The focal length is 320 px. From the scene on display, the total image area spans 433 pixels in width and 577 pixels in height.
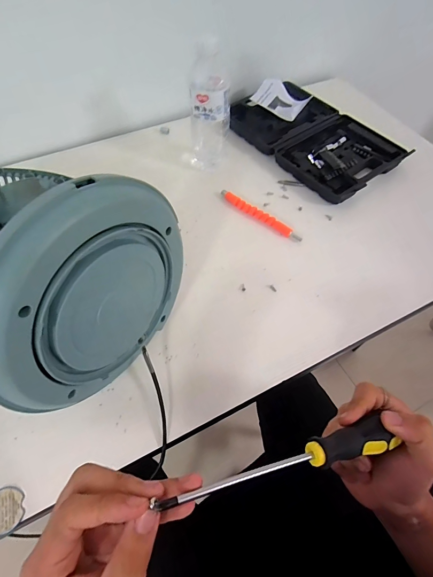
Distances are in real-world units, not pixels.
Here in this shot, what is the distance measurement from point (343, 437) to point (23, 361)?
264 millimetres

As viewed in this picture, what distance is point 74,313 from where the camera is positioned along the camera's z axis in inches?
10.96

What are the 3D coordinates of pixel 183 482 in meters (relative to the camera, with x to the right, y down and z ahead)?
(-0.022, 0.127, 0.208)

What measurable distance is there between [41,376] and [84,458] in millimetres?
147

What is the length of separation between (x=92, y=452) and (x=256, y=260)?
1.129 feet

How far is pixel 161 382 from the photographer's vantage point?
41.3 cm

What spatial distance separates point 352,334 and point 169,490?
0.340 meters

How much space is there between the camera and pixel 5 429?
382 millimetres

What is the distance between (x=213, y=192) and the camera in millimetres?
580

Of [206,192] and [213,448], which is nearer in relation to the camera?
[206,192]

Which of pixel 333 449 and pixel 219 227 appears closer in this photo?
pixel 333 449

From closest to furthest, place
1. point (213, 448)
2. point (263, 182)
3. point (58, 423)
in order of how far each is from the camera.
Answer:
point (58, 423)
point (263, 182)
point (213, 448)

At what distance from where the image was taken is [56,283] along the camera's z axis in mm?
252

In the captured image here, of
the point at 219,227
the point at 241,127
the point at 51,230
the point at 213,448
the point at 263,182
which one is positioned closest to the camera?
the point at 51,230

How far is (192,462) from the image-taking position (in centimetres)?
97.0

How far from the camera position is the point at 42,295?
24.4cm

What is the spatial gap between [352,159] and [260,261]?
0.929 ft

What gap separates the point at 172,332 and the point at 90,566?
26.7 cm

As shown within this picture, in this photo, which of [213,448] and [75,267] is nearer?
[75,267]

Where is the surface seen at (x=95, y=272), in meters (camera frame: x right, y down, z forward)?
(-0.108, -0.014, 0.285)

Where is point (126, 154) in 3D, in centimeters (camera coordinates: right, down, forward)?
(-17.4, -26.0, 62.1)

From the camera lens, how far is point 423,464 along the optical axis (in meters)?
0.262

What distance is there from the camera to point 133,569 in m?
0.184
